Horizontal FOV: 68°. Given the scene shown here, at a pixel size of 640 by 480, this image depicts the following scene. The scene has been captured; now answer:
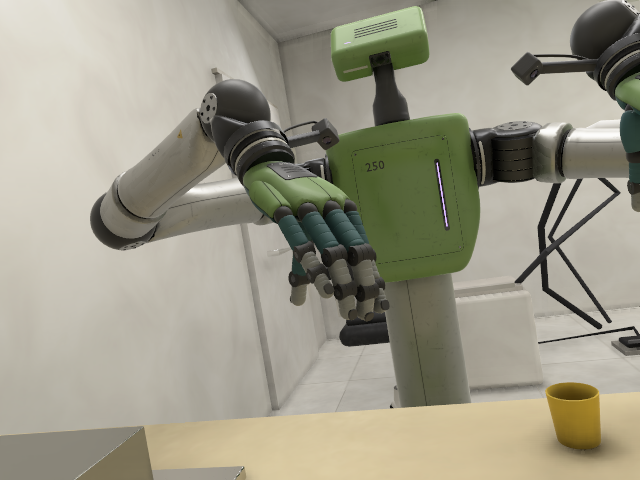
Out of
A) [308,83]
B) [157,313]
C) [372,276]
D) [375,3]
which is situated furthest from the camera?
[308,83]

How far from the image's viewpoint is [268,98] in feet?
13.402

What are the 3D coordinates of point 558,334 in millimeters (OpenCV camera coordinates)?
(1875, 743, 3699)

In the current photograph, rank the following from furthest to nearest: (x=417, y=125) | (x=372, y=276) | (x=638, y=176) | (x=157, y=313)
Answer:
(x=157, y=313) > (x=417, y=125) > (x=638, y=176) > (x=372, y=276)

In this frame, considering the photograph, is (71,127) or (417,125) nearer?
(417,125)

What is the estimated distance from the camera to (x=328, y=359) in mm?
4055

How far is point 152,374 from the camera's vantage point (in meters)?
1.940

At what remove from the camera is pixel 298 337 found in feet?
12.196

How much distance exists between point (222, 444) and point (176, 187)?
0.358 m

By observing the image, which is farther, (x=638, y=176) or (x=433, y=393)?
(x=433, y=393)

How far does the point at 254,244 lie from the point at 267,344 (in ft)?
2.170

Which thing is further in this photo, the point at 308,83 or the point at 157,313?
the point at 308,83

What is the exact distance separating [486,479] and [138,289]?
172.8cm

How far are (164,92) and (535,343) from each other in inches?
98.31

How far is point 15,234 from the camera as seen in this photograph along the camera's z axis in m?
1.408

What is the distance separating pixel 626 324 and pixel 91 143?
3.899 m

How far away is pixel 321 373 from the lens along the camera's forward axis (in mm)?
3707

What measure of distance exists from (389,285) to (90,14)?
174.9 cm

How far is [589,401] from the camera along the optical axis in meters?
0.484

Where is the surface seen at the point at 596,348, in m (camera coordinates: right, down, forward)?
(1.915, 0.751, 3.258)

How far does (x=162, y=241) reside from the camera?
2.160 m

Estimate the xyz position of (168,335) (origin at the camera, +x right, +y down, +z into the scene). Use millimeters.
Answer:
(-674, 425, 2093)

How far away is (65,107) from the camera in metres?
1.690
